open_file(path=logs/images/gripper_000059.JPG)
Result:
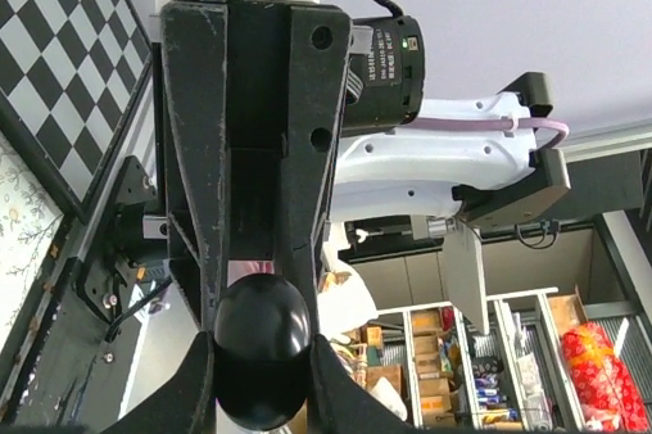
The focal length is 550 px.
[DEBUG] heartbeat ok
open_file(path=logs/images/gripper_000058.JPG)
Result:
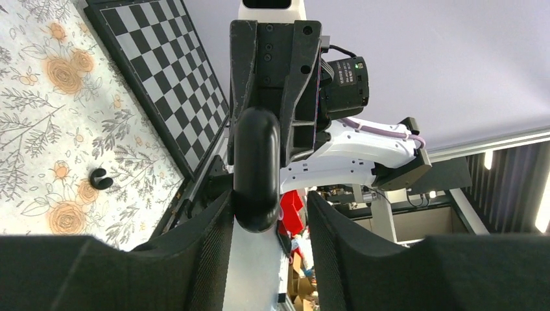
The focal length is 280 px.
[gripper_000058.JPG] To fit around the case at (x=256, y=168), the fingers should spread 2.2cm.
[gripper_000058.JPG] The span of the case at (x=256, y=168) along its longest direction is 6.2cm.
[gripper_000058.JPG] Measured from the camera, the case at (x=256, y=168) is 13.4cm away.
